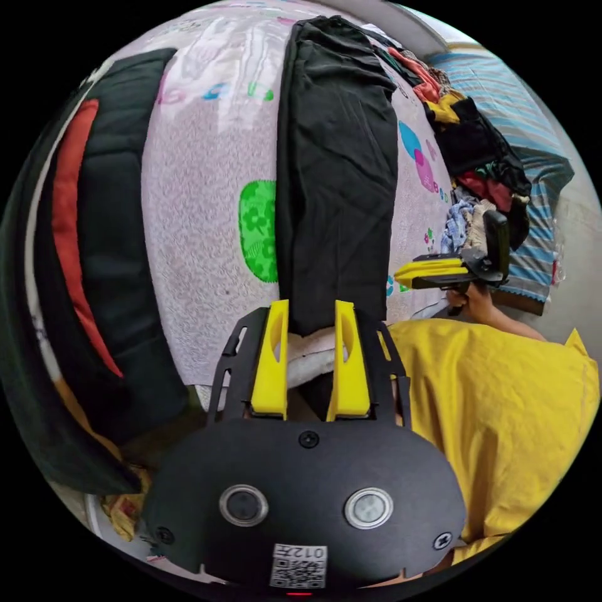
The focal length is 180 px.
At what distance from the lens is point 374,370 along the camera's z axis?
0.08m

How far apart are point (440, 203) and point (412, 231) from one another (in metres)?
0.30

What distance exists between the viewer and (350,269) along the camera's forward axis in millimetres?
274

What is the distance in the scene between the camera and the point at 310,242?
0.23 meters

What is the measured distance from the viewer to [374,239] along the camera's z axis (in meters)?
0.29

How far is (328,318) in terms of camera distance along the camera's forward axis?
262mm

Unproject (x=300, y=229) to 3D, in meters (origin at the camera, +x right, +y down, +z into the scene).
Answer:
(-0.003, -0.101, 0.217)

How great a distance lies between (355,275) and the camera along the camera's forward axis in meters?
0.28

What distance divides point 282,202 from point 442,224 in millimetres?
648

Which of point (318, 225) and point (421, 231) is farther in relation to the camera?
point (421, 231)

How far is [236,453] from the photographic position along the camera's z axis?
0.04 meters

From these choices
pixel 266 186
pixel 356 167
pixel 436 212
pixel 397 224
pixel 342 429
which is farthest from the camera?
pixel 436 212

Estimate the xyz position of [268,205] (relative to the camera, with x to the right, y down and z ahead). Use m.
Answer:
(-0.041, -0.126, 0.194)

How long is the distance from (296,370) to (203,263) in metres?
0.21

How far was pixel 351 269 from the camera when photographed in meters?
0.28

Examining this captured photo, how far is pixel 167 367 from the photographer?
0.532ft

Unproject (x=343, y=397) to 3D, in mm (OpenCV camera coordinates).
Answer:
(17, 36, 66)

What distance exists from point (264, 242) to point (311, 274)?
7.6cm

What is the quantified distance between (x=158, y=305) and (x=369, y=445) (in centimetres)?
23.1

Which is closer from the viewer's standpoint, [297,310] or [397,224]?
[297,310]

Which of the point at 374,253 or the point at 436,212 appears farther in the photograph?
the point at 436,212

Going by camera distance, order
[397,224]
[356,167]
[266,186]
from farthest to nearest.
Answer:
[397,224] > [356,167] > [266,186]

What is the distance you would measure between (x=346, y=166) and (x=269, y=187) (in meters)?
0.15
